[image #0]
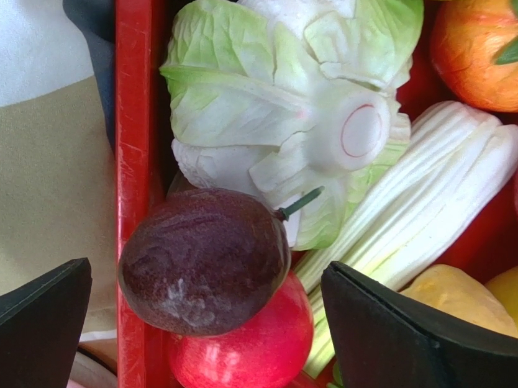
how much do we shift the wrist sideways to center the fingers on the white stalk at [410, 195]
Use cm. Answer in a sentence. Measured sideways from the fingers, the position of the white stalk at [410, 195] is 10.7 cm right.
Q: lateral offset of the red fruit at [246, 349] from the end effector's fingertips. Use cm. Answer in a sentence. The left/right gap between the gripper fingers and the red fruit at [246, 349] measures 2.0 cm right.
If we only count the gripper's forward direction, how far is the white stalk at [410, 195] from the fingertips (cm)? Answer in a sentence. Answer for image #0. The forward offset of the white stalk at [410, 195] from the gripper's fingertips along the approach axis is 6.1 cm.
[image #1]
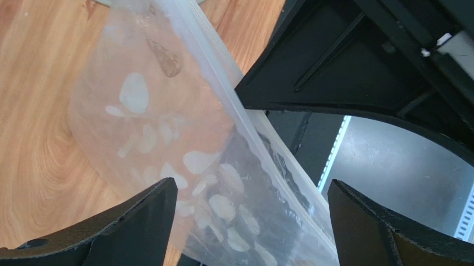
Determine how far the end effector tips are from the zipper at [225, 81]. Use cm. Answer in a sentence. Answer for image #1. From the end effector fingertips to the zipper at [225, 81] it is 6.0 cm.
